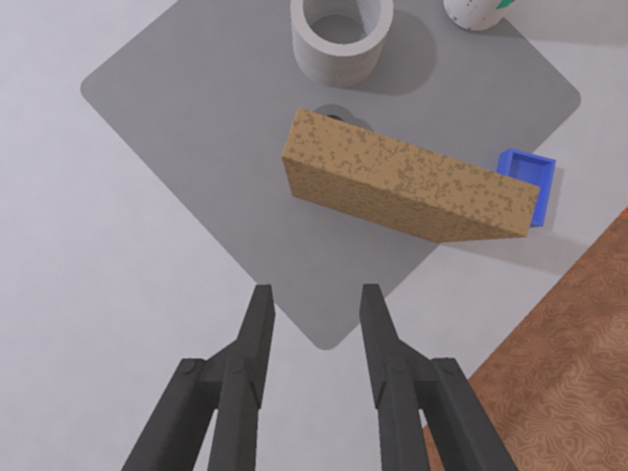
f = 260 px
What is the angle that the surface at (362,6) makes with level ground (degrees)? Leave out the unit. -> 90
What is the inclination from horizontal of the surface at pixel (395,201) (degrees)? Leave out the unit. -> 90
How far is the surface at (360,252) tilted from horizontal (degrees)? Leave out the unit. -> 0
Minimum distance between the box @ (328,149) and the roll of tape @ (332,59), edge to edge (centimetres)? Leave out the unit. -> 10
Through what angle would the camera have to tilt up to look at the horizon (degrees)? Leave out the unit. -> 86
